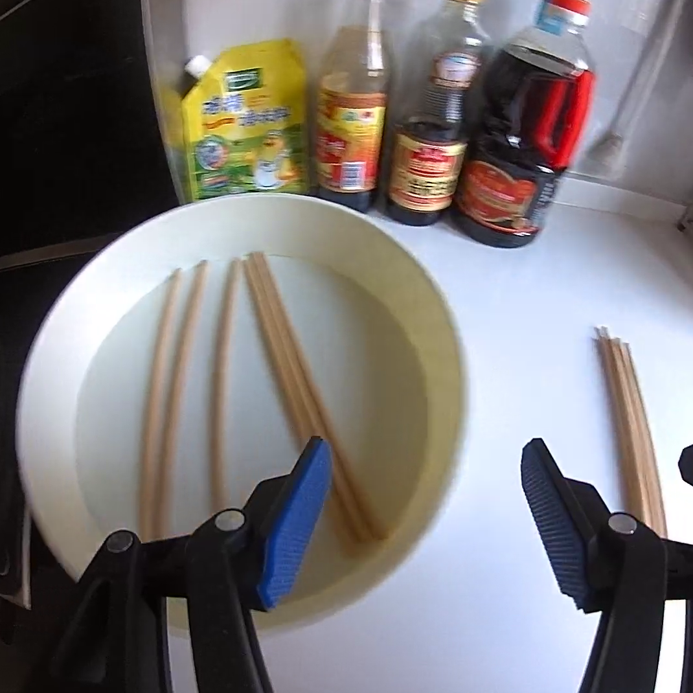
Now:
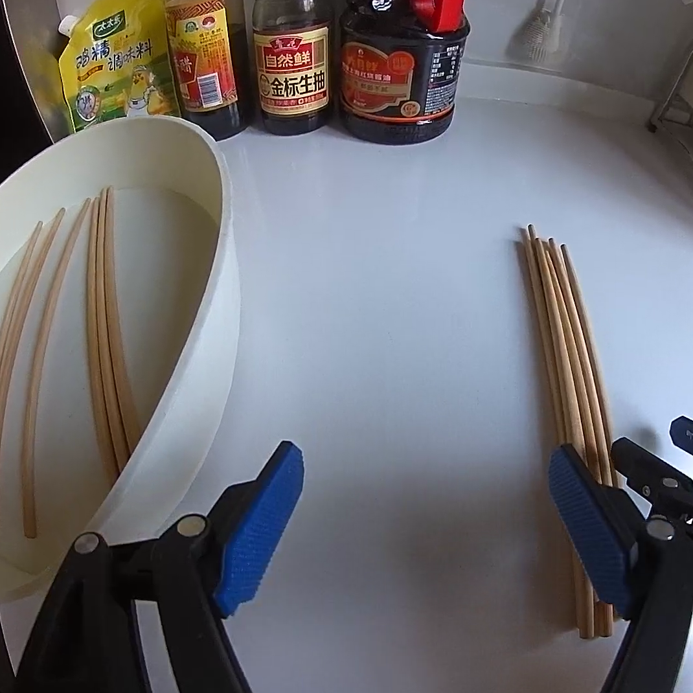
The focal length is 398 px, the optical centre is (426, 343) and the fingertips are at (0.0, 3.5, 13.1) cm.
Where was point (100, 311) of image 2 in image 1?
[291, 368]
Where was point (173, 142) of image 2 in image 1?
[344, 227]
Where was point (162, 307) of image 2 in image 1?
[354, 372]
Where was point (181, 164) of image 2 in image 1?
[350, 248]
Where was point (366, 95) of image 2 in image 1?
[489, 207]
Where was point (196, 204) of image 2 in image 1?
[359, 285]
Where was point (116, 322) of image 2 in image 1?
[309, 377]
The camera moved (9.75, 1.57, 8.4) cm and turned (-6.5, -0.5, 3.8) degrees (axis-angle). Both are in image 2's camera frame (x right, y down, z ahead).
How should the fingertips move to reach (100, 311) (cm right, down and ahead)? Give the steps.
In image 1: (291, 368)
Lens distortion: too large to triangulate
Depth ≈ 16.6 cm
Right of the camera ≈ -18.3 cm
Down from the camera ≈ -1.8 cm
Offset = (right, down, depth) − fingertips = (-18.3, -1.8, 16.6) − (0.0, 3.5, 13.1) = (-18.3, -5.3, 3.5) cm
Between the fingers? no
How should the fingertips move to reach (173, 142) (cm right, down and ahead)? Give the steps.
In image 1: (344, 227)
Lens distortion: too large to triangulate
Depth ≈ 18.1 cm
Right of the camera ≈ -15.2 cm
Down from the camera ≈ -12.1 cm
Offset = (right, down, depth) − fingertips = (-15.2, -12.1, 18.1) − (0.0, 3.5, 13.1) = (-15.2, -15.6, 5.0) cm
Between the fingers? no
